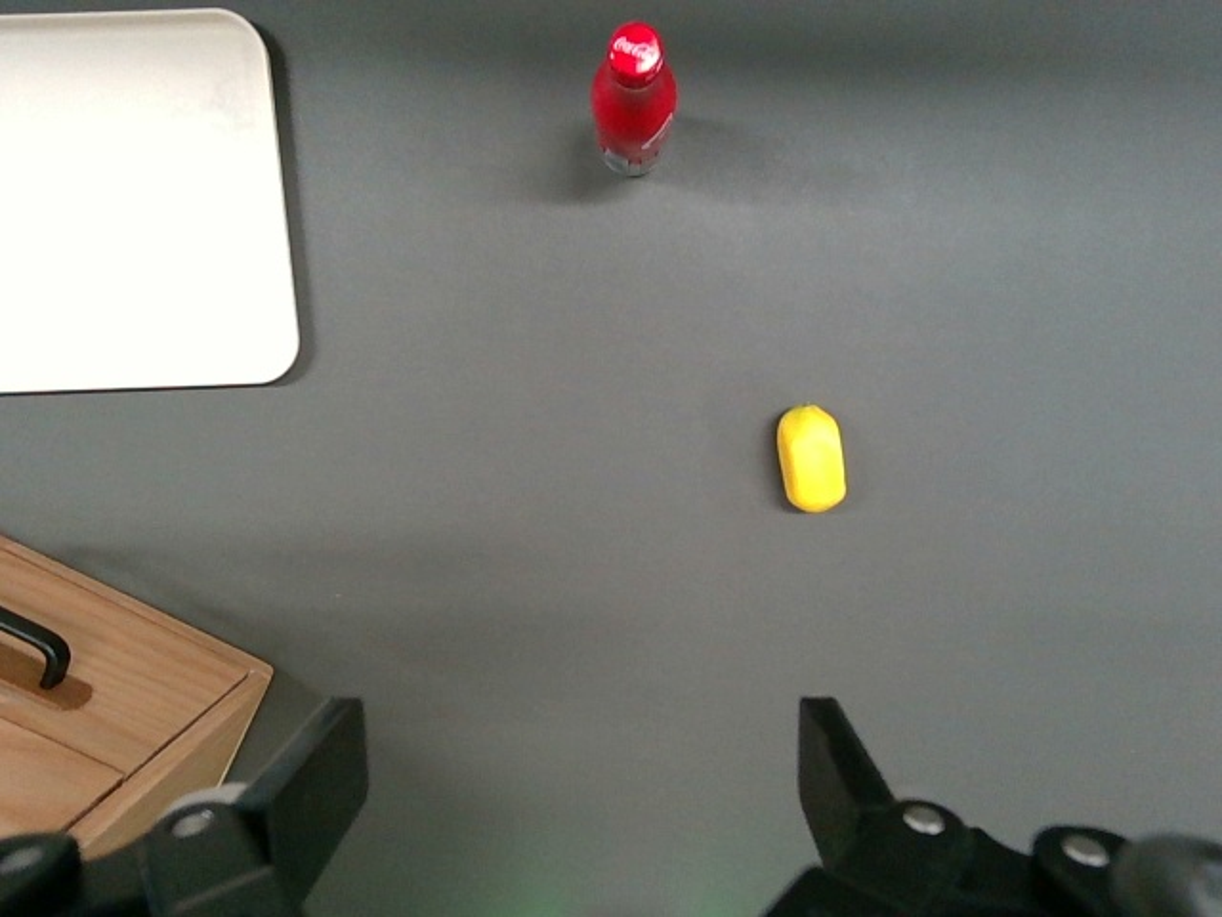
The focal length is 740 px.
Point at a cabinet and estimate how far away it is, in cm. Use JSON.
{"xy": [115, 717], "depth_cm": 50.5}
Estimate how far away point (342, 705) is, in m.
0.136
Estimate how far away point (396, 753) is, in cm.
62.7
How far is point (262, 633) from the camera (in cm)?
60.8
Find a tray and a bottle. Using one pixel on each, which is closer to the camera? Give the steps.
Tray: pixel (144, 201), depth ~ 54.8 cm
Bottle: pixel (632, 98), depth ~ 39.7 cm
Comparison: 39.7 < 54.8
Answer: bottle
